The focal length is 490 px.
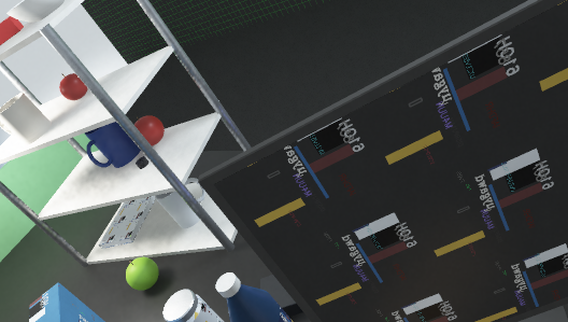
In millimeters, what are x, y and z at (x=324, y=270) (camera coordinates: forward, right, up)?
(441, 35, -98)

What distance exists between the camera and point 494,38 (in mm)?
338

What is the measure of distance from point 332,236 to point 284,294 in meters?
0.429

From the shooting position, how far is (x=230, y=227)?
41.60 inches

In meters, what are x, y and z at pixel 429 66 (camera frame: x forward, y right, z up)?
(0.344, 0.098, 0.064)

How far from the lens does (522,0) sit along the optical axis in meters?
2.462

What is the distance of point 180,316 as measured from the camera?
75.3 cm

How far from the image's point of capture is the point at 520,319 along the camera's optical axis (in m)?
0.506

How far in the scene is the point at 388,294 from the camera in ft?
1.530

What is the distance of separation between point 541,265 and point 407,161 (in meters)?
0.185

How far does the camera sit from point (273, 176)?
37.8 cm

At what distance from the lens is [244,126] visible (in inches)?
115.48

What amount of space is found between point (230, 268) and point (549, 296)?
607 millimetres

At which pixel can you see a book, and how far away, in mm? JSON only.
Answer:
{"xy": [127, 222], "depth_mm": 1271}
